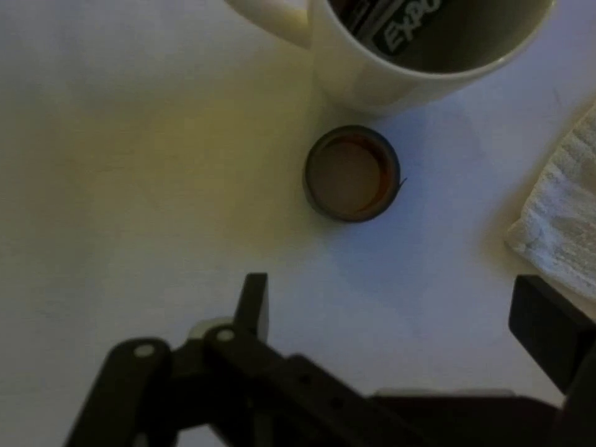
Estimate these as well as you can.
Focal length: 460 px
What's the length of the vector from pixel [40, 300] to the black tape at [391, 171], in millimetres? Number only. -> 194
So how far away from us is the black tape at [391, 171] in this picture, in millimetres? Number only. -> 222
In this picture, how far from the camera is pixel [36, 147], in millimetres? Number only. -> 240
